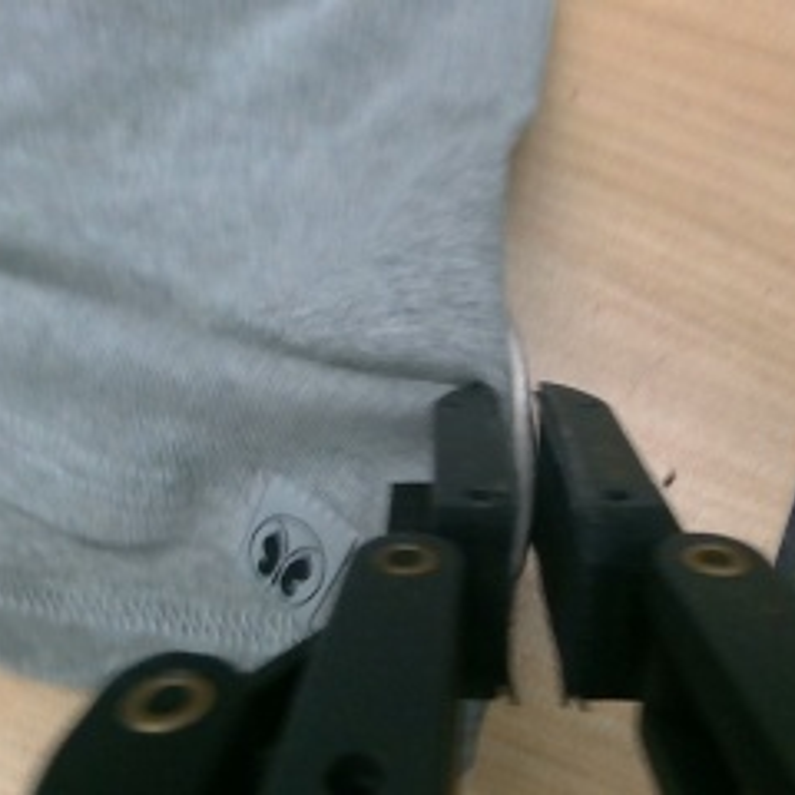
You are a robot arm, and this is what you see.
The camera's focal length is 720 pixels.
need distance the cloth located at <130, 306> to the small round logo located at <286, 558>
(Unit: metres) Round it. Best guess: 0.06m.
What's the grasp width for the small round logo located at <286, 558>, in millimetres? I'd put it at 15mm.
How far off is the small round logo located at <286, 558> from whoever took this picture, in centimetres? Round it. Its depth is about 12cm.
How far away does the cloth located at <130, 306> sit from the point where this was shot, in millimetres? Close to 139mm.
